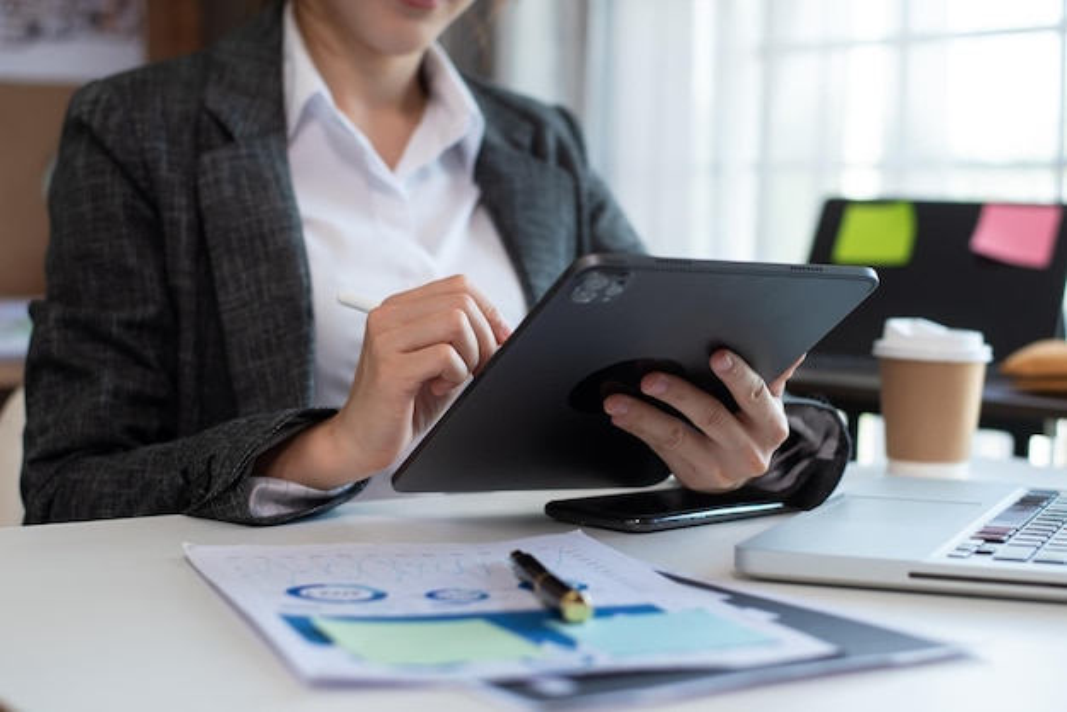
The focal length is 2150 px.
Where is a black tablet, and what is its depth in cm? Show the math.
Position in the image: (616, 353)
Endpoints: (394, 476), (868, 268)
Size in pixels = sqrt((868 - 394)^2 + (476 - 268)^2) = 518 px
Physical size ≈ 26.6 cm
Depth = focal length * physical size / size in pixels = 2150 * 26.6 / 518 = 110.4 cm
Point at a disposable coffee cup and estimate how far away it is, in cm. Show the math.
Position in the image: (929, 396)
Endpoints: (929, 321), (929, 476)
Size in pixels = 476 - 321 = 155 px
Physical size ≈ 9.9 cm
Depth = focal length * physical size / size in pixels = 2150 * 9.9 / 155 = 137.3 cm
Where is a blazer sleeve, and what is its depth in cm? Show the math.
Position in the image: (125, 350)
Endpoints: (77, 94), (155, 513)
Size in pixels = sqrt((155 - 77)^2 + (513 - 94)^2) = 426 px
Physical size ≈ 27.1 cm
Depth = focal length * physical size / size in pixels = 2150 * 27.1 / 426 = 136.8 cm
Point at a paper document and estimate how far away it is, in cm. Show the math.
Position in the image: (483, 614)
Endpoints: (191, 562), (836, 649)
Size in pixels = sqrt((836 - 191)^2 + (649 - 562)^2) = 651 px
Physical size ≈ 28.1 cm
Depth = focal length * physical size / size in pixels = 2150 * 28.1 / 651 = 92.8 cm
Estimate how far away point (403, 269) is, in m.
1.53
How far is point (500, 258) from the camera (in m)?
1.60
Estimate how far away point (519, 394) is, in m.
1.11
